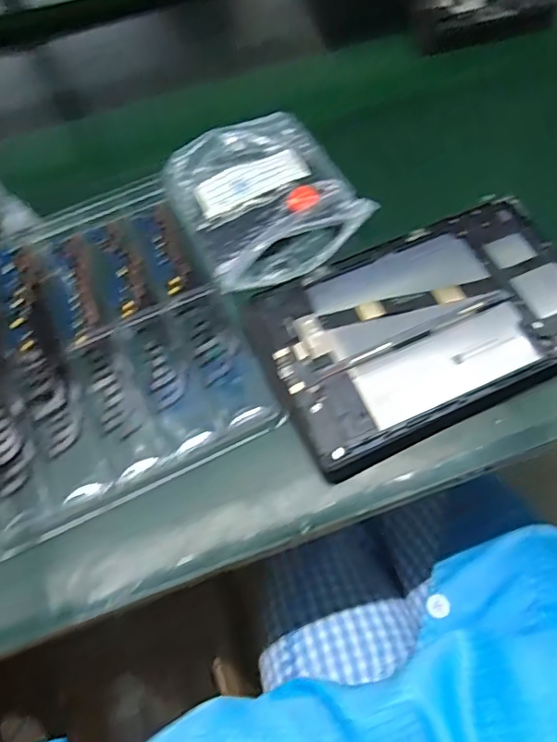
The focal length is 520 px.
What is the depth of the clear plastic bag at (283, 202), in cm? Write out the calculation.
Endpoints: (192, 245), (333, 161)
Actual size ≈ 14.7 cm
Size in pixels = sqrt((333 - 192)^2 + (245 - 161)^2) = 164 px
Depth = focal length * actual size / size in pixels = 520 * 14.7 / 164 = 46.6 cm
